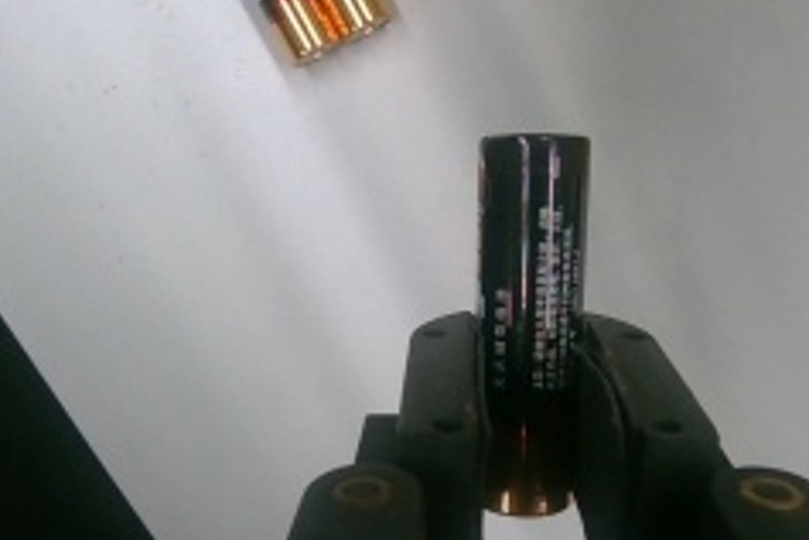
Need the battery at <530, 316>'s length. Approximately 5.2 cm
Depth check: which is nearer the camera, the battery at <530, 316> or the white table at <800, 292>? The battery
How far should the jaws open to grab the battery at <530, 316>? Approximately 1.3 cm
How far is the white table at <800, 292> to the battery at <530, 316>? Approximately 14.8 cm
